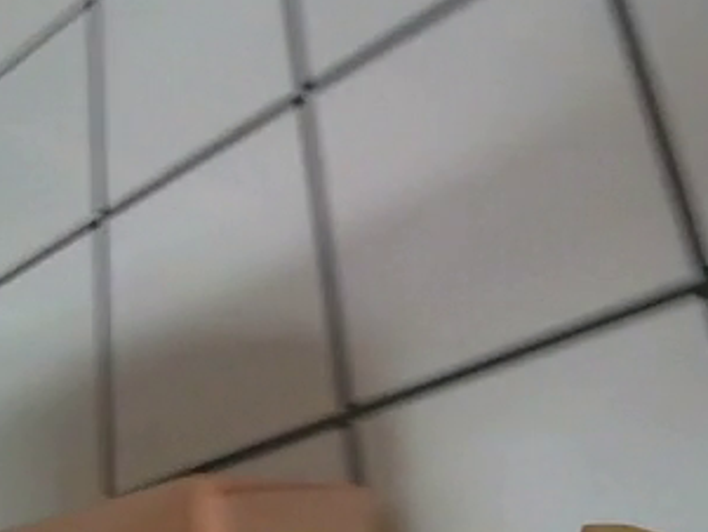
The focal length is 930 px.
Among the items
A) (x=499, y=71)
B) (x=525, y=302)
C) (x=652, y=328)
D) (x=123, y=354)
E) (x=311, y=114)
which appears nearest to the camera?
(x=652, y=328)

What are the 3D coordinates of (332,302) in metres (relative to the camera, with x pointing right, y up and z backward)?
(-0.005, -0.010, -0.256)

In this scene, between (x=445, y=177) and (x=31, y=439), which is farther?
(x=31, y=439)

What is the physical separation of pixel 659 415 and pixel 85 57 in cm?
27.3

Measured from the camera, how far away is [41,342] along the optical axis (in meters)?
0.346

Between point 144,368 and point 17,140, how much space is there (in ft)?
0.464

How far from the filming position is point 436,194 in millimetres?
241

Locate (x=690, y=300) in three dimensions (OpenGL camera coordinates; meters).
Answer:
(0.071, -0.007, -0.190)

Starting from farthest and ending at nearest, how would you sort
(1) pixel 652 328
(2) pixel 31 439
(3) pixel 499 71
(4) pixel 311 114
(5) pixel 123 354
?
(2) pixel 31 439, (5) pixel 123 354, (4) pixel 311 114, (3) pixel 499 71, (1) pixel 652 328

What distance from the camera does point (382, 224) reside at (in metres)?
0.251

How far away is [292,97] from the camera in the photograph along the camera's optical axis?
0.286 metres

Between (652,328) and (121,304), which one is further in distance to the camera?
(121,304)

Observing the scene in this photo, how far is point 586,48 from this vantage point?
220mm

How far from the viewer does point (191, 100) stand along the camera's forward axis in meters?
0.320

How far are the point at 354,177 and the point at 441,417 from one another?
0.075 m

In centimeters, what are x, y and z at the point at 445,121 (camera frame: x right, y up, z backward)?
(2.5, 3.8, -24.5)

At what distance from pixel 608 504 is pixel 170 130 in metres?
0.200

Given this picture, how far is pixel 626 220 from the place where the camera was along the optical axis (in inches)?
8.01

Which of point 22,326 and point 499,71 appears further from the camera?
point 22,326

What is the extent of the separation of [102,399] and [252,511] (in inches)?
5.25

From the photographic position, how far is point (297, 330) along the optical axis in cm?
26.3

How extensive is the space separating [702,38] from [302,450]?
0.145m

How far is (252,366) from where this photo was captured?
272mm
